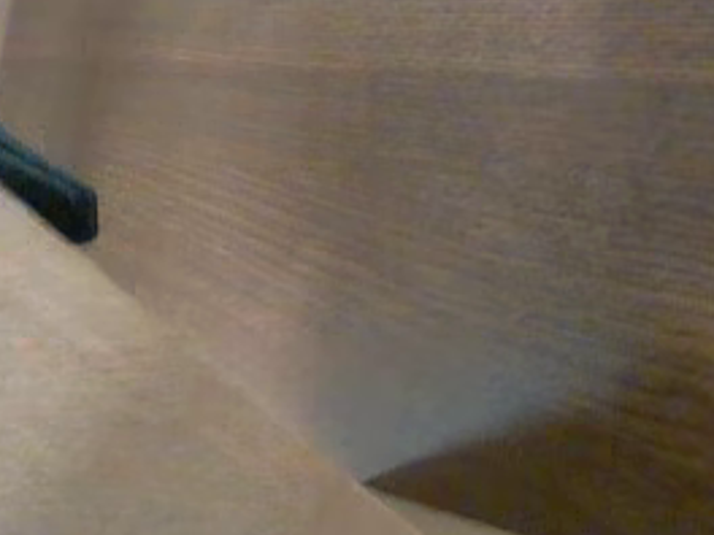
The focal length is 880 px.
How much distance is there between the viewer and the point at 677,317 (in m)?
0.25

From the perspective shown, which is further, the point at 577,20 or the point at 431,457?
the point at 431,457

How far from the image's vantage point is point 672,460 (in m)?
0.25

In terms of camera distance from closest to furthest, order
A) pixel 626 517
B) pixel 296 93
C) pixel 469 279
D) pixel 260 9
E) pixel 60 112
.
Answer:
pixel 626 517
pixel 469 279
pixel 296 93
pixel 260 9
pixel 60 112

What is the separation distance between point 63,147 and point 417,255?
0.43 meters

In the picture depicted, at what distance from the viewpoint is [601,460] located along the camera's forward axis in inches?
10.40

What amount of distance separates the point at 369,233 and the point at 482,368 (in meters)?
0.09

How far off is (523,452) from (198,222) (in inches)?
10.01

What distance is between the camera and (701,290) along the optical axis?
0.815 feet

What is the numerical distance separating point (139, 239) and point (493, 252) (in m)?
0.30

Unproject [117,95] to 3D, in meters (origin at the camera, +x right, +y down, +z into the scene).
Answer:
(-0.166, -0.118, 0.600)

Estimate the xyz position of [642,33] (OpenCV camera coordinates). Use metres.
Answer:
(0.086, -0.071, 0.276)

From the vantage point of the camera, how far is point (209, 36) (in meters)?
0.50

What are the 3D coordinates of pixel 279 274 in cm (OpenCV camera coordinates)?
(-3.7, 0.3, 41.1)

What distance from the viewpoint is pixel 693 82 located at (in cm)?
26.0

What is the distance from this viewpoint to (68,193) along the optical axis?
23.1 centimetres

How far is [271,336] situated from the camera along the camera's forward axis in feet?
1.35

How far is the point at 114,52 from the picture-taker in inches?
24.23

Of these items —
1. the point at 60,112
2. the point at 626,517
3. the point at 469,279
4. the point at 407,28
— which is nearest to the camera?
the point at 626,517

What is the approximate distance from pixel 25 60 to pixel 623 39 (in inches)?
25.39

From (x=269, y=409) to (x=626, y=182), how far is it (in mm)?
201

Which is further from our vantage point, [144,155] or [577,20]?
[144,155]

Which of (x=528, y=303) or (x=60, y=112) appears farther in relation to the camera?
(x=60, y=112)
